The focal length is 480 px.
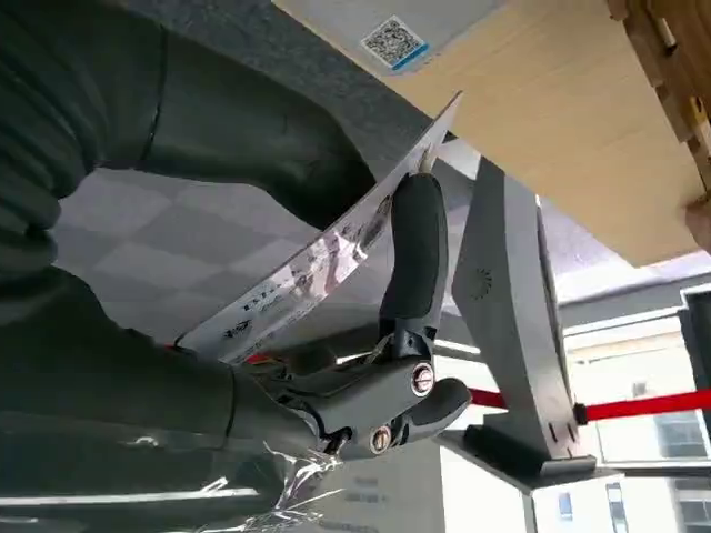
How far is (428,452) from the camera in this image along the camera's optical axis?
10.175 ft

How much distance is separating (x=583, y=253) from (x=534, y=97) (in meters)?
2.608

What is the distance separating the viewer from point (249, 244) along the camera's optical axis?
2.532 m

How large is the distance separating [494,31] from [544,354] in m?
1.227

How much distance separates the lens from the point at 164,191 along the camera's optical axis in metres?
2.015

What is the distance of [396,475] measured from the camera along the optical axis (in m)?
3.257

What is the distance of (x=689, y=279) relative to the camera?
3.038m

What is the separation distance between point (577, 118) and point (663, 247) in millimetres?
305

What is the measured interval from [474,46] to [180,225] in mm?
2230

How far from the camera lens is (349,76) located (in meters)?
1.379

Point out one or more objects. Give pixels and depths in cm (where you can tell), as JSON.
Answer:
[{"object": "box wall", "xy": [693, 123]}, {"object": "square code sticker", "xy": [406, 33], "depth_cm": 21.7}]

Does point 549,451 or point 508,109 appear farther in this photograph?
point 549,451

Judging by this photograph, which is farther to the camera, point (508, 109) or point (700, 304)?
point (700, 304)

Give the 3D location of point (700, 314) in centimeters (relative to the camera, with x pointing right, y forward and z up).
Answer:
(239.5, 315.0, -33.6)

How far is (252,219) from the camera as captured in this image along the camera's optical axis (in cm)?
226.9

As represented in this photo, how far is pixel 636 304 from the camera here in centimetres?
324.6

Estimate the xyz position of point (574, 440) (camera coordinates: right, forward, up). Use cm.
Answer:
(58.7, 123.8, -46.6)

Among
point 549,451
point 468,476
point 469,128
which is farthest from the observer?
point 468,476
